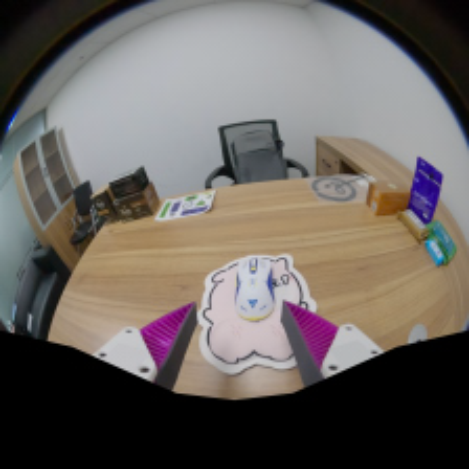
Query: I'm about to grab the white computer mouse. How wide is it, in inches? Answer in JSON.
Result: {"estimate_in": 2.2}
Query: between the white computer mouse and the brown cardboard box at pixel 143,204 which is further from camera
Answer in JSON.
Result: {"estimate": "brown cardboard box"}
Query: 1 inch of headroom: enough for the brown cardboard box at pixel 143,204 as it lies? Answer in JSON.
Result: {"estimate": false}
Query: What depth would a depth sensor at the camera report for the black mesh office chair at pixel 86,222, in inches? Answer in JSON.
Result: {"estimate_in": 65.1}
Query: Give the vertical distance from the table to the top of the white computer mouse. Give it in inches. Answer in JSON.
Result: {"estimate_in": 1.6}
